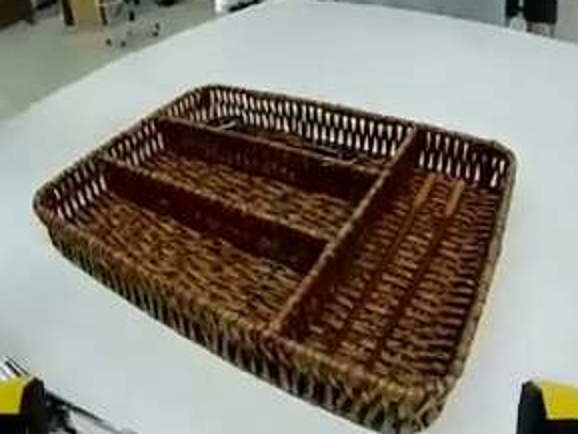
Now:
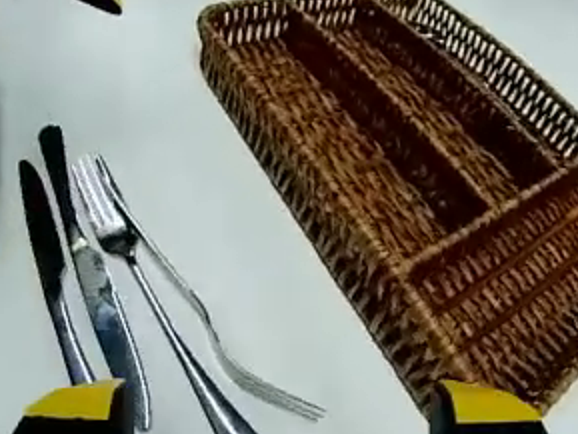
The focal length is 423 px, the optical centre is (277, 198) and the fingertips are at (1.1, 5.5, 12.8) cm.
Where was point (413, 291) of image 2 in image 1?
[289, 340]
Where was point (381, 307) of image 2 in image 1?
[279, 367]
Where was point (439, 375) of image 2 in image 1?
[352, 392]
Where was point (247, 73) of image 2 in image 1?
[88, 235]
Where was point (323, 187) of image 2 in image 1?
[182, 298]
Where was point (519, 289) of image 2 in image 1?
[398, 287]
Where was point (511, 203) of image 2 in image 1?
[345, 226]
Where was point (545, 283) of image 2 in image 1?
[421, 269]
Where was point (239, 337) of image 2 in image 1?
out of view
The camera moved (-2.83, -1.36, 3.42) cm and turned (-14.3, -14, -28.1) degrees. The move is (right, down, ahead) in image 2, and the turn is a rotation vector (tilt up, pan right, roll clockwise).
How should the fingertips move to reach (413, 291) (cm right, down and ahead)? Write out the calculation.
Same point in image 1: (289, 340)
Lens distortion: too large to triangulate
Depth by eye ≈ 17.9 cm
Right of the camera ≈ 6.0 cm
Down from the camera ≈ 4.2 cm
From the fingertips = (right, down, depth) - fingertips = (6.0, 4.2, 17.9) - (1.1, 5.5, 12.8) = (4.9, -1.3, 5.1) cm
Between the fingers? no
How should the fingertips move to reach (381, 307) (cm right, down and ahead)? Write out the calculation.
Same point in image 1: (279, 367)
Lens distortion: too large to triangulate
Depth by eye ≈ 20.3 cm
Right of the camera ≈ 5.2 cm
Down from the camera ≈ 5.5 cm
From the fingertips = (right, down, depth) - fingertips = (5.2, 5.5, 20.3) - (1.1, 5.5, 12.8) = (4.1, 0.0, 7.5) cm
Between the fingers? no
